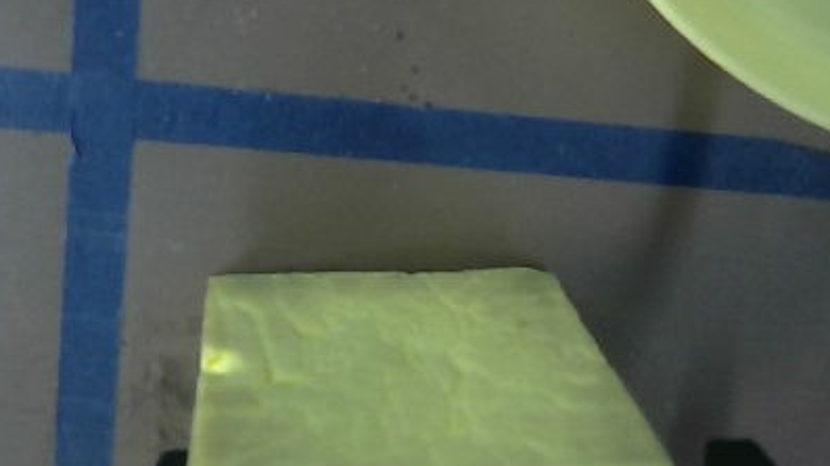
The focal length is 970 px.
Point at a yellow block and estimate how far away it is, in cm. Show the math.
Position in the image: (417, 435)
Edge pixels: (191, 445), (659, 445)
Apparent size = 659 − 191 = 468 px
True size ≈ 5.9 cm
Depth = focal length × true size / apparent size = 970 × 5.9 / 468 = 12.2 cm
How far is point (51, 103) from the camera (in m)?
0.155
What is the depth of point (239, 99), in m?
0.158
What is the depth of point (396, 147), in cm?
16.3
